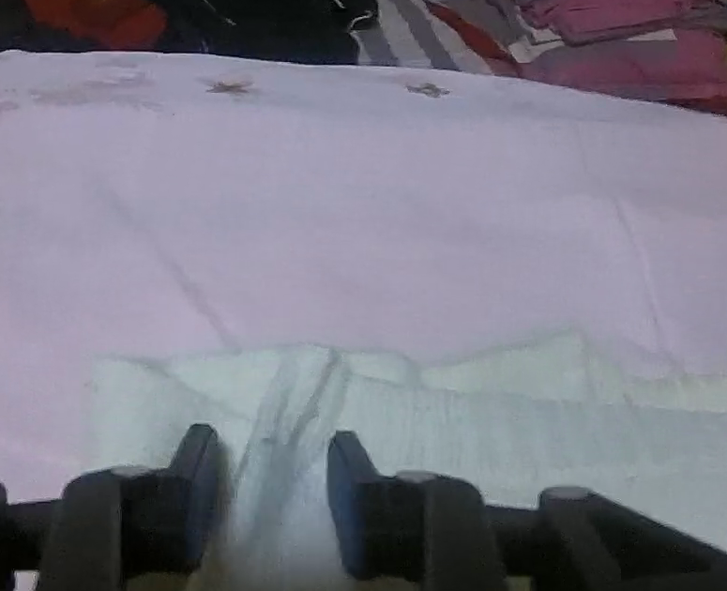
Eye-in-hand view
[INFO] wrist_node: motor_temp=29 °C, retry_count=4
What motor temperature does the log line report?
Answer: The log line reports a motor temperature of 29 °C.
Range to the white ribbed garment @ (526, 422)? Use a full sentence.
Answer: Seen from the camera, the white ribbed garment @ (526, 422) lies at a depth of 199 millimetres.
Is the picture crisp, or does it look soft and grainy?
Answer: The picture looks rather soft and grainy, without crisp detail.
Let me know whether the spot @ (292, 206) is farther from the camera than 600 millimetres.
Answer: nope
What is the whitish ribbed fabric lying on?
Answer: A pale pink cloth
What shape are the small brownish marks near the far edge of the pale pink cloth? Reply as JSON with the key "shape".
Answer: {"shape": "star-like"}
